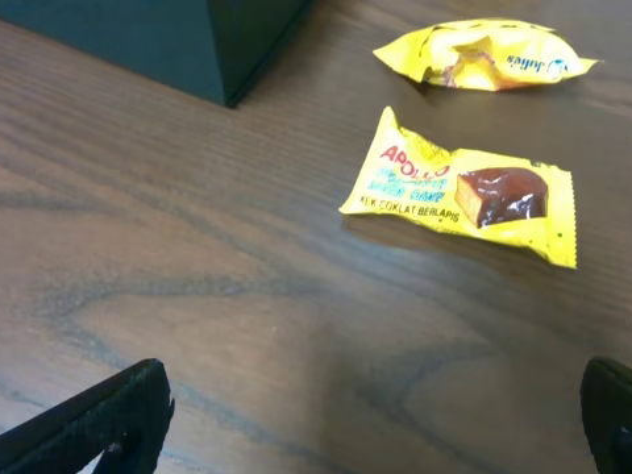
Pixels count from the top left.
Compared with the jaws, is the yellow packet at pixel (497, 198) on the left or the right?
Right
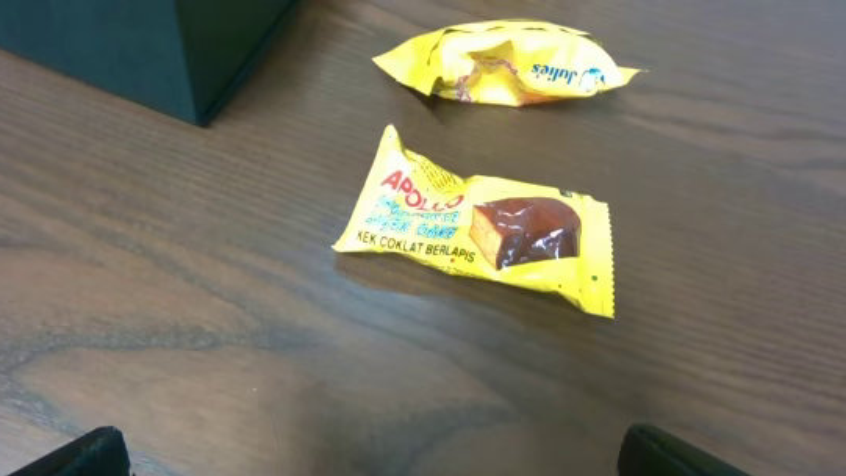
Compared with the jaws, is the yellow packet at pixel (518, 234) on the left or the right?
Right
